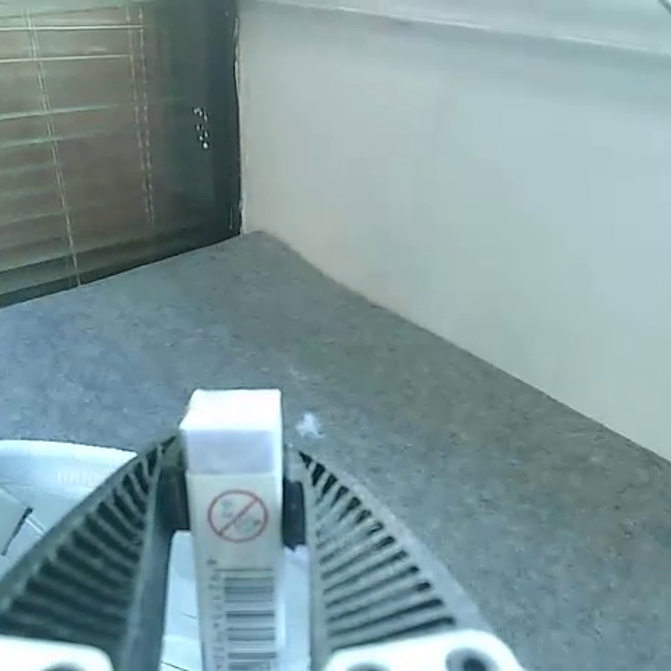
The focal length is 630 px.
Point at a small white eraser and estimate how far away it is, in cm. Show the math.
Location: (232, 429)
Edge pixels: (181, 431), (281, 431)
Apparent span = 281 - 181 = 100 px
Real span ~ 1.8 cm
Depth = focal length * real span / apparent span = 630 * 1.8 / 100 = 11.3 cm
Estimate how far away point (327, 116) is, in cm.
54.4
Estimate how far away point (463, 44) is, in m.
0.415
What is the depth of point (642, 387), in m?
0.413
